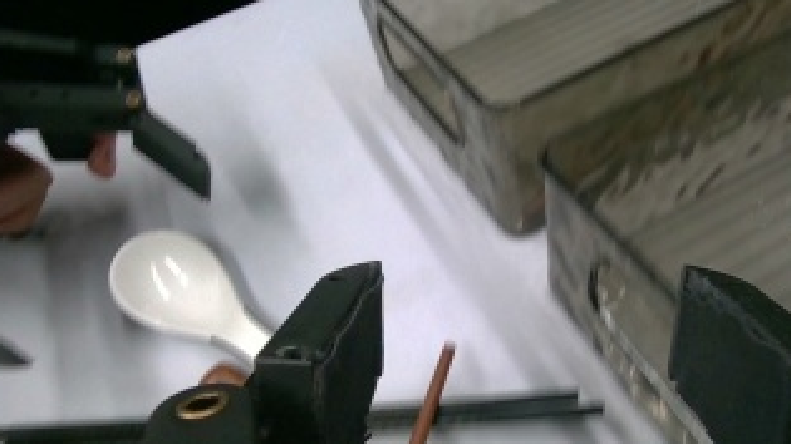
### Would rotating the camera to the right push the white ceramic spoon at [169, 279] further from the centre of view? Return JSON.
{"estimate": "yes"}

### Would a gripper nudging the white ceramic spoon at [169, 279] straight to the image's closest side edge push it right or left? Return JSON.
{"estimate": "left"}

